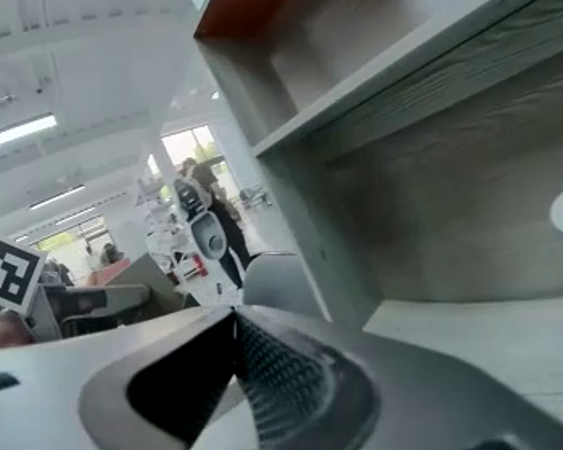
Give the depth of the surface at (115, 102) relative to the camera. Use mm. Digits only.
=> 2460
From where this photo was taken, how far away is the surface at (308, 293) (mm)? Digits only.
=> 603
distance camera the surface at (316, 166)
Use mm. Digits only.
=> 391
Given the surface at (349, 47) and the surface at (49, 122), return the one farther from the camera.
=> surface at (49, 122)
